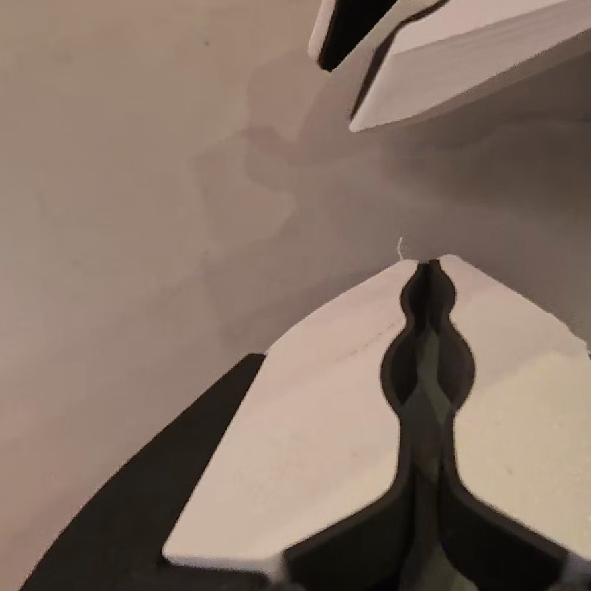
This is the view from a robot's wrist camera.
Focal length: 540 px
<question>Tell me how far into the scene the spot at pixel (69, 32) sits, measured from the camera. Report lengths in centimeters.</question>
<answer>15.1 centimeters from the camera.</answer>
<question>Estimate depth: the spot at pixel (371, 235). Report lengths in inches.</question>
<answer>The depth is 5.7 inches.</answer>
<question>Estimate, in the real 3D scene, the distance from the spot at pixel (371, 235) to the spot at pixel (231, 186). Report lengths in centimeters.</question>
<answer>I get 3.7 centimeters.</answer>
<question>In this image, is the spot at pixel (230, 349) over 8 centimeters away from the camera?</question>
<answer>yes</answer>
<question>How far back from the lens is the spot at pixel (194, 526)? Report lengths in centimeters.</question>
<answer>It's 7.1 centimeters away.</answer>
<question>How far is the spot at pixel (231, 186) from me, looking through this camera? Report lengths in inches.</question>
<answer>I'd say 5.7 inches.</answer>
